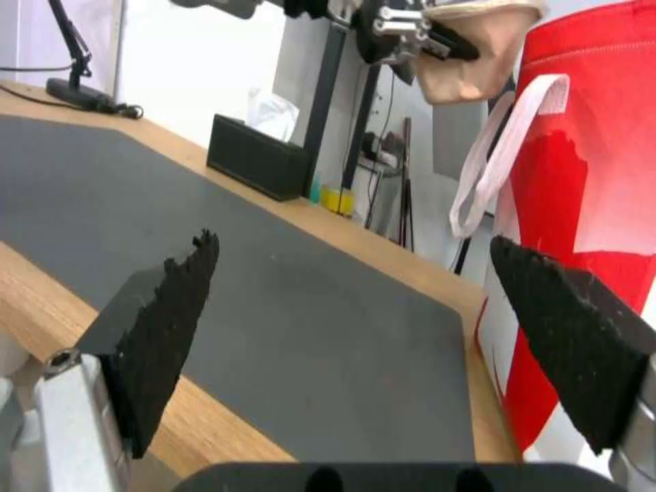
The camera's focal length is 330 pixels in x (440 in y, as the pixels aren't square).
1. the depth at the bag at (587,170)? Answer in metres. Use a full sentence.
The camera sees the bag at (587,170) at a depth of 0.242 m.
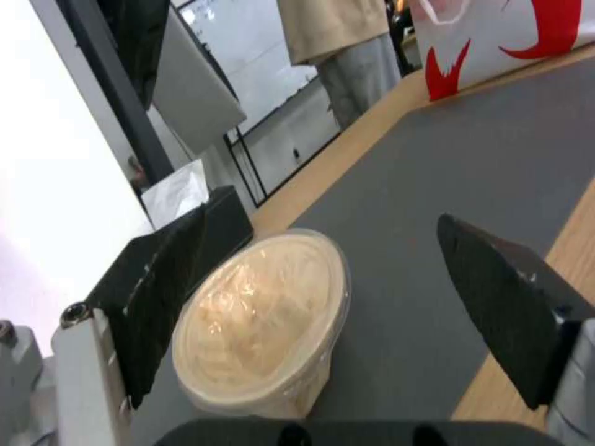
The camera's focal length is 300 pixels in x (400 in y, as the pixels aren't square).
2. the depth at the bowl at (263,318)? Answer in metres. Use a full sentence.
The camera sees the bowl at (263,318) at a depth of 0.331 m.
